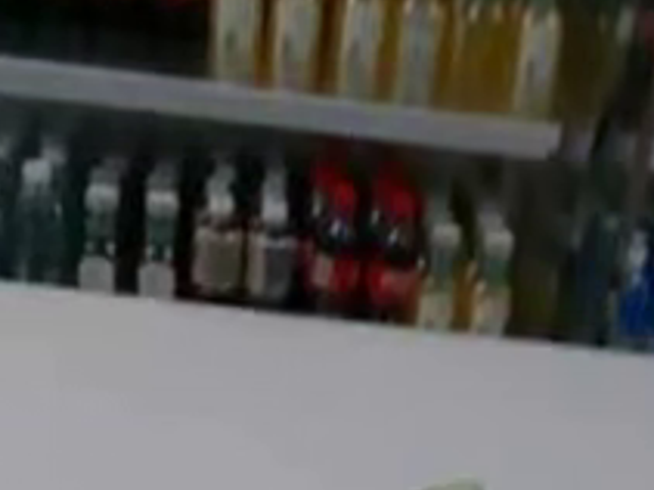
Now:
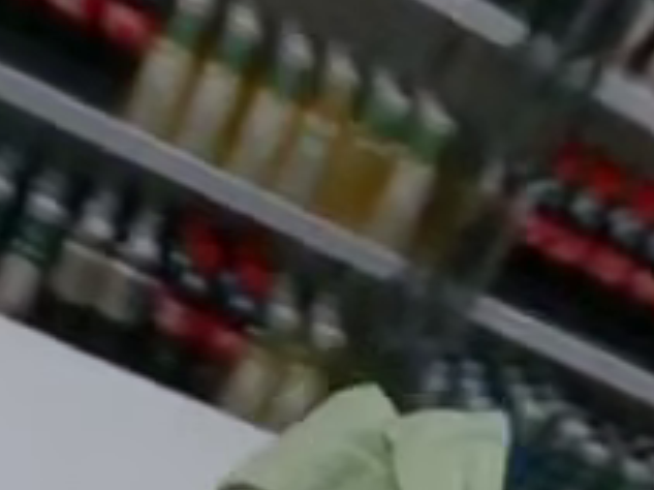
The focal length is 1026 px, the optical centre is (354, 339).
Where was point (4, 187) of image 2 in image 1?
[111, 194]
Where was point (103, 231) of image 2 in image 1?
[228, 207]
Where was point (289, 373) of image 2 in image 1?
[472, 294]
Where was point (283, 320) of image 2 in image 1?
[446, 241]
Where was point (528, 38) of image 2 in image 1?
out of view
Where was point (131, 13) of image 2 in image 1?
out of view
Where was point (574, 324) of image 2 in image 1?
out of view
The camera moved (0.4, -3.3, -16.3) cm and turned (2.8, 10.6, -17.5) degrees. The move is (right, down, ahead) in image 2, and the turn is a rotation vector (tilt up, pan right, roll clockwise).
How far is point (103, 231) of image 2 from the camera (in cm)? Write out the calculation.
In image 1: (228, 207)
Lens distortion: small
Without the rotation = (228, 207) rotated by (-2.8, -10.6, 17.5) degrees = (73, 191)
Shift in y = 191 - 231 = -40 px
Pixels from centre = 191 - 339 = -148 px
Depth = (focal length * move down - pixels from centre * move ahead) / shift = (1026 * (-3.3) - (-148) * (-16.3)) / (-40) = (-3385.8 - 2412.4) / (-40) = -5798.2 / (-40) = 145.0 cm
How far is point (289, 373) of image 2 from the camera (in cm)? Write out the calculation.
In image 1: (472, 294)
Lens distortion: small
Without the rotation = (472, 294) rotated by (-2.8, -10.6, 17.5) degrees = (285, 352)
Shift in y = 352 - 373 = -21 px
Pixels from centre = 352 - 339 = 13 px
Depth = (focal length * move down - pixels from centre * move ahead) / shift = (1026 * (-3.3) - 13 * (-16.3)) / (-21) = (-3385.8 - (-211.9)) / (-21) = -3173.9 / (-21) = 151.1 cm
